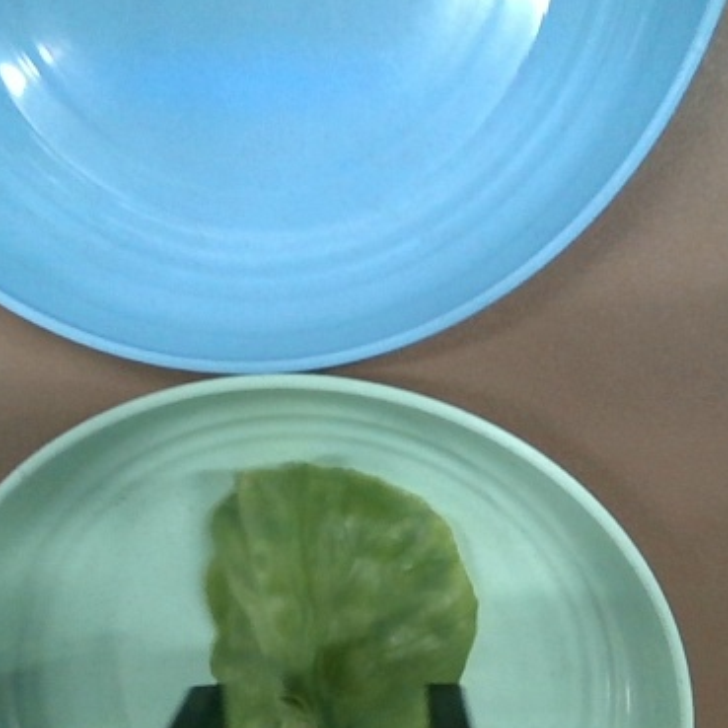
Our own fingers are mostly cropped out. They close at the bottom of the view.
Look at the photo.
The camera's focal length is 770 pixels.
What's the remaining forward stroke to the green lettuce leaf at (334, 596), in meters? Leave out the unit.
0.025

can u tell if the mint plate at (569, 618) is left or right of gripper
right

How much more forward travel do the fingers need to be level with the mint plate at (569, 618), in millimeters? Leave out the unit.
36

